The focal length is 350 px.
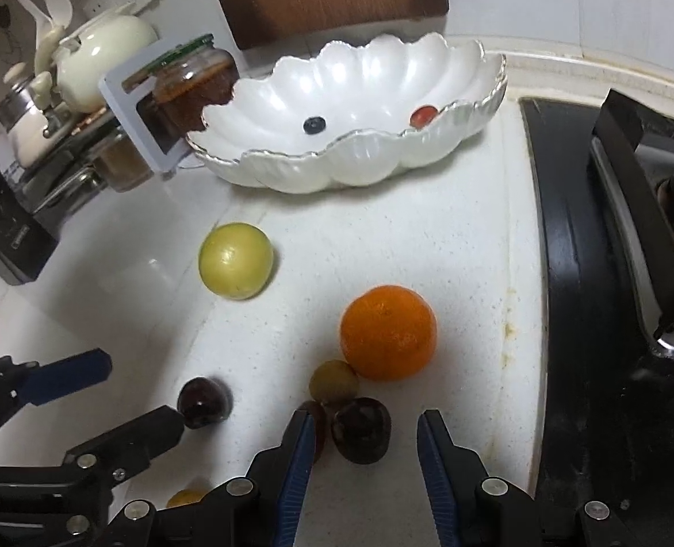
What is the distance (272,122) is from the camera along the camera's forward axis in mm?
365

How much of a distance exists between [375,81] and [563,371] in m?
0.36

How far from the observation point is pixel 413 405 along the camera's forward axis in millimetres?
154

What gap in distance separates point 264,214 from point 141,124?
231mm

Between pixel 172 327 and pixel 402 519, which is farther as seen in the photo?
pixel 172 327

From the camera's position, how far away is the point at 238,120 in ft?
1.13

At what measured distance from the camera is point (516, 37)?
1.003 feet

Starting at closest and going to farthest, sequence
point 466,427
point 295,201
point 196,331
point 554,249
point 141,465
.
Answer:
point 141,465
point 466,427
point 554,249
point 196,331
point 295,201

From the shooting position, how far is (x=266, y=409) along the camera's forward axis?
0.17 m

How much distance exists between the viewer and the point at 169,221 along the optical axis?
0.34m

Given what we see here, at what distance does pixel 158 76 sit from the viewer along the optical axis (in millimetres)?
323

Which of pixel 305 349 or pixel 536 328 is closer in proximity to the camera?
pixel 536 328

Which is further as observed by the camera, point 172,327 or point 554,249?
point 172,327

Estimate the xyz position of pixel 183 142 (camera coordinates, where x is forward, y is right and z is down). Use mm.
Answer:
(427, -207, -182)

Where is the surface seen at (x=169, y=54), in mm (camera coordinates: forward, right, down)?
(307, -187, -248)

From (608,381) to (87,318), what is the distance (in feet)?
1.34

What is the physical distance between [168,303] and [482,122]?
270mm

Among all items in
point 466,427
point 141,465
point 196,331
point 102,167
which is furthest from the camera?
point 102,167

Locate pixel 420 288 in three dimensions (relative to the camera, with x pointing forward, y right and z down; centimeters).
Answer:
(19.6, 4.7, 0.8)

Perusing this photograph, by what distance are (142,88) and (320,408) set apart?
0.42 m

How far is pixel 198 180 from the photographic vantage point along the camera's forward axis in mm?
379

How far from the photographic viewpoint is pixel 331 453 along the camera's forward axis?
150mm

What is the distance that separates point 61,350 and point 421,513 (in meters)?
0.35
